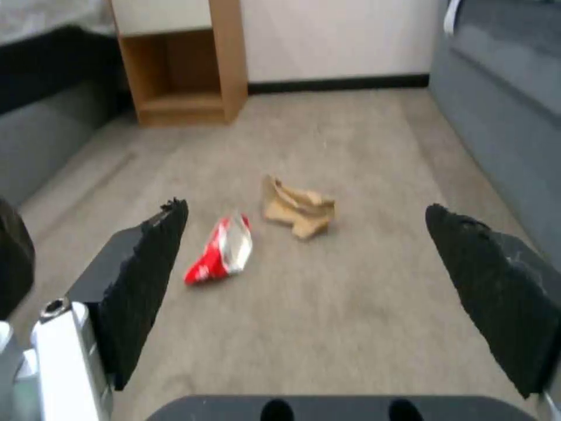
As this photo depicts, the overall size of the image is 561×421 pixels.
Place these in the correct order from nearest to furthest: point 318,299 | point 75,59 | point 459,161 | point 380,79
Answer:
point 318,299
point 459,161
point 75,59
point 380,79

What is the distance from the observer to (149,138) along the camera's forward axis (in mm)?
1115

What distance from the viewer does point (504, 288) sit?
3.22 inches

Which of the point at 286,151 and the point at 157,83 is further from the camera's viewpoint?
the point at 157,83

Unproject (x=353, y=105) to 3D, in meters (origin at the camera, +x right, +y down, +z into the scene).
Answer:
(0.299, -0.331, 1.175)

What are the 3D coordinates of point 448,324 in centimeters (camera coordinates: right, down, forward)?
(26.0, 13.1, 44.2)

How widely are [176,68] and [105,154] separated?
0.533 m

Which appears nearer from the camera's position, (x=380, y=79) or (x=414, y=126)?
(x=414, y=126)

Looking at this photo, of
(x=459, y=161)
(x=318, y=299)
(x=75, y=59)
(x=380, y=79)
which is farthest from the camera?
(x=380, y=79)

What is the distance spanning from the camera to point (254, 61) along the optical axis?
1339mm

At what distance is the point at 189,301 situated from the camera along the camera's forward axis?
1.699ft

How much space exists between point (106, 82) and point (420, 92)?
142.9 centimetres

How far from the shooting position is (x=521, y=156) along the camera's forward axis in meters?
0.567

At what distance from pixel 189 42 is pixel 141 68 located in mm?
266

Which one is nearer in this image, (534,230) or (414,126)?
(534,230)

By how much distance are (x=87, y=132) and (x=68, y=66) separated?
236 mm

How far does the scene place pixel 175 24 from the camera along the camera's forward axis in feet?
3.316

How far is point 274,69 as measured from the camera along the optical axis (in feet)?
4.407

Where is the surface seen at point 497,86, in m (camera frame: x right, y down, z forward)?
(0.497, -0.218, 0.651)

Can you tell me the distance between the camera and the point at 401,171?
777 millimetres

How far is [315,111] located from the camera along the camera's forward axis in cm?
115.8

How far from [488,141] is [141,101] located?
1.217 m

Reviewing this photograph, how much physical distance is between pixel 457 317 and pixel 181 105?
1.071 m
